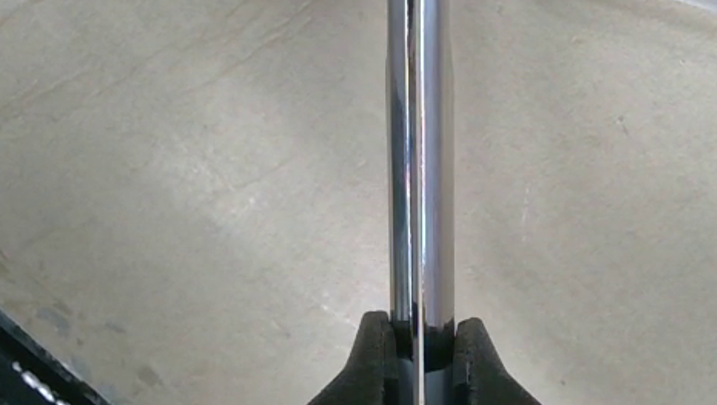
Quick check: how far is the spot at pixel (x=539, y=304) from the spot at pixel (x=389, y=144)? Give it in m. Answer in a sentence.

In the real scene, the spot at pixel (x=539, y=304) and the spot at pixel (x=389, y=144) are separated by 0.068 meters, point to point.

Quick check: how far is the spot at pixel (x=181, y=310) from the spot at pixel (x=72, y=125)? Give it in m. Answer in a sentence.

In the real scene, the spot at pixel (x=181, y=310) and the spot at pixel (x=72, y=125) are separated by 0.067 meters, point to point.

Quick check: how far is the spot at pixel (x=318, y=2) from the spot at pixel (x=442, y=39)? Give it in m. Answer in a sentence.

In the real scene, the spot at pixel (x=318, y=2) and the spot at pixel (x=442, y=39) are separated by 0.038 meters, point to point.

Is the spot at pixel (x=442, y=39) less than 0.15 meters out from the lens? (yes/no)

No.

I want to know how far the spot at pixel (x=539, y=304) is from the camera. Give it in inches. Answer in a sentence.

Along the camera's viewing axis, the spot at pixel (x=539, y=304) is 8.0 inches out.

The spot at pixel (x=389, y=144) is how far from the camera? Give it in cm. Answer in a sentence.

The spot at pixel (x=389, y=144) has a depth from the camera of 20.3 centimeters.

